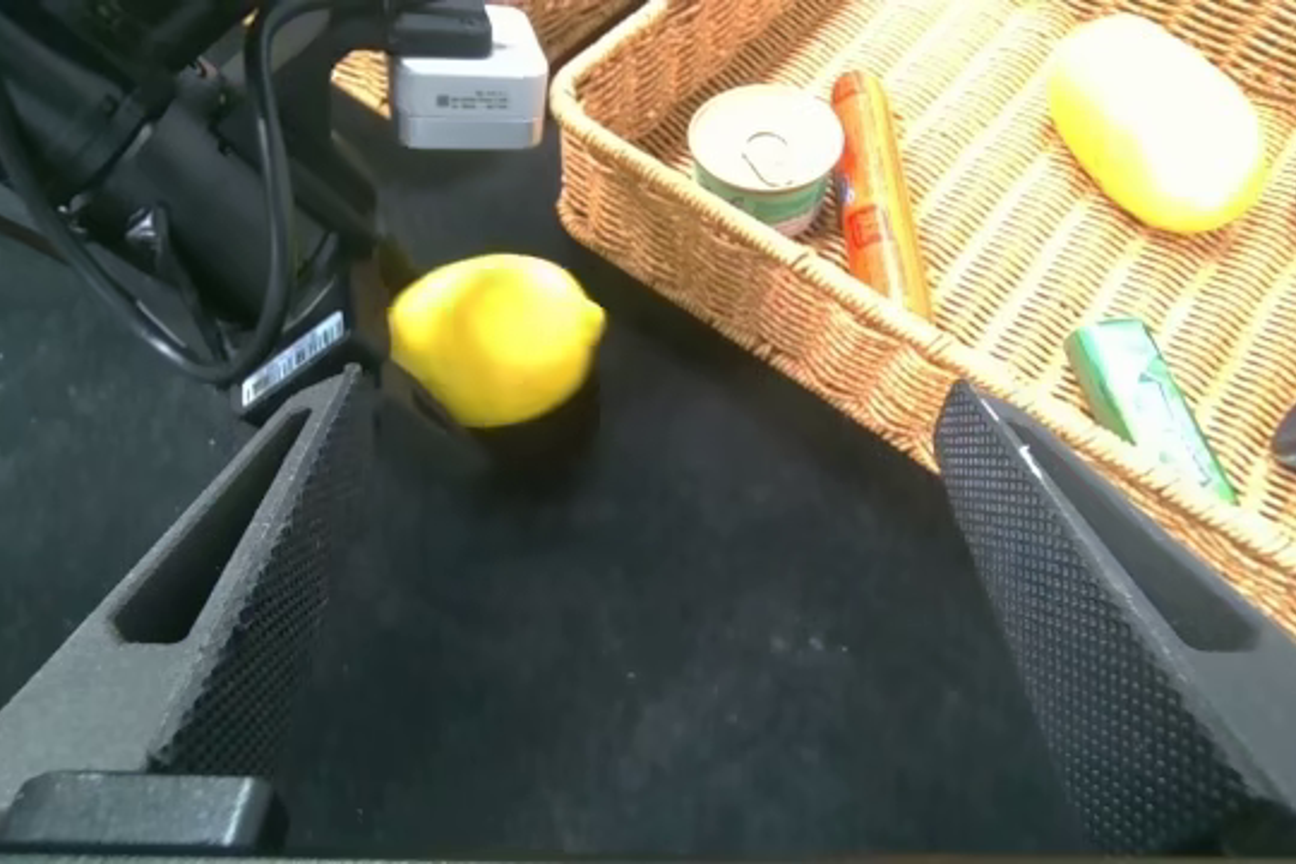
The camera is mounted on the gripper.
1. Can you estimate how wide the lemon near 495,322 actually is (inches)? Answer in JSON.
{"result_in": 2.6}
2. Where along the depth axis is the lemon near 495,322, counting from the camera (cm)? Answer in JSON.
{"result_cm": 28.2}
